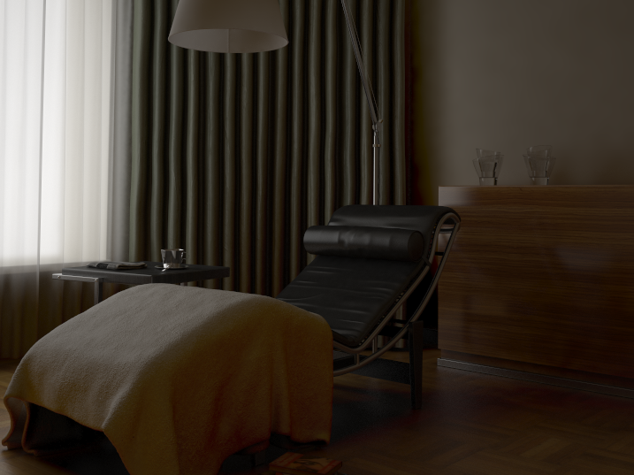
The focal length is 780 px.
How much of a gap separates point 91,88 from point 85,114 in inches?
6.0

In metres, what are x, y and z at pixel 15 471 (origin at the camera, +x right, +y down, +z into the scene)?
(-0.90, 0.69, 2.39)

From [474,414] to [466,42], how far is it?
2.14m

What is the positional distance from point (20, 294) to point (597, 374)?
2.69 meters

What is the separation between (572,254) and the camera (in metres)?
3.51

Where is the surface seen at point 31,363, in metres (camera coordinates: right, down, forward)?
(-0.89, 0.39, 2.47)

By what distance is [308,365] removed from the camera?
2.63 m

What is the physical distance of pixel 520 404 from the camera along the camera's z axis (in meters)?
3.26

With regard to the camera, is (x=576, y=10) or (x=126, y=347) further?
(x=576, y=10)

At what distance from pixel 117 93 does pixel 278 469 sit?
8.50 feet

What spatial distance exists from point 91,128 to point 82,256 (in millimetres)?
675

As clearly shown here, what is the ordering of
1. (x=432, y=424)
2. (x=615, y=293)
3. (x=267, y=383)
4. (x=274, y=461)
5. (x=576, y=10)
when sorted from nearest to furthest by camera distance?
(x=274, y=461)
(x=267, y=383)
(x=432, y=424)
(x=615, y=293)
(x=576, y=10)

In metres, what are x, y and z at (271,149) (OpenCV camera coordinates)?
(-0.26, -0.49, 4.36)

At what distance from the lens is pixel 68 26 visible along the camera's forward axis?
395 cm

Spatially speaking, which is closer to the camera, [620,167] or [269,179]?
[620,167]

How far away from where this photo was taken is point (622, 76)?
3.76 m

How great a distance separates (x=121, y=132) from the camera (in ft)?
13.9

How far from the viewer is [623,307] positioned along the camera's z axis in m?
3.38

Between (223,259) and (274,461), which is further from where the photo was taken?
(223,259)

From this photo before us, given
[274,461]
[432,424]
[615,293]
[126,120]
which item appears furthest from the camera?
[126,120]

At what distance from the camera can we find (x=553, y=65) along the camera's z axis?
398 centimetres

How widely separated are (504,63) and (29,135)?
2494mm

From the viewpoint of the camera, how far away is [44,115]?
12.8 ft
